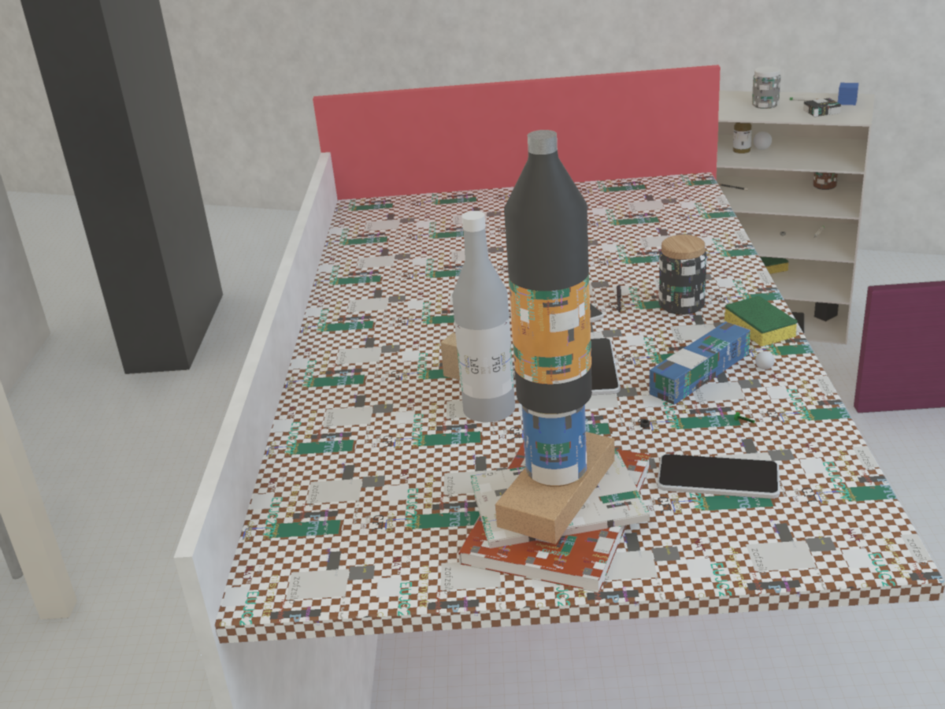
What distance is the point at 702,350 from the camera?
1551 millimetres

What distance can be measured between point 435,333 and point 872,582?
32.27 inches

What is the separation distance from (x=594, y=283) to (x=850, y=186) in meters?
1.93

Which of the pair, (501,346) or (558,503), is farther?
(501,346)

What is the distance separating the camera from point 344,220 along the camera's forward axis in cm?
220.8

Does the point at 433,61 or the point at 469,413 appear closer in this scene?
the point at 469,413

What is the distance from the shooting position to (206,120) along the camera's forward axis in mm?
4782

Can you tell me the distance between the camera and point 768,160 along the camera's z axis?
3307 mm

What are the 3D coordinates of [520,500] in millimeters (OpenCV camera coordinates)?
(57, 171, 1242)

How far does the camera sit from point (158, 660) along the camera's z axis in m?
2.46

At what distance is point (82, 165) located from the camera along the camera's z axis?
3.27 m

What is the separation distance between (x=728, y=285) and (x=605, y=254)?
25.4 cm

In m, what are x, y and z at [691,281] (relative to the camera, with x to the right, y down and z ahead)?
(0.351, -0.117, 1.704)

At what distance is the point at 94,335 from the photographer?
3.92 m

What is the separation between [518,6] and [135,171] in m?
1.62

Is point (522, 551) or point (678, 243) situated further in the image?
point (678, 243)

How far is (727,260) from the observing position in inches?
75.02
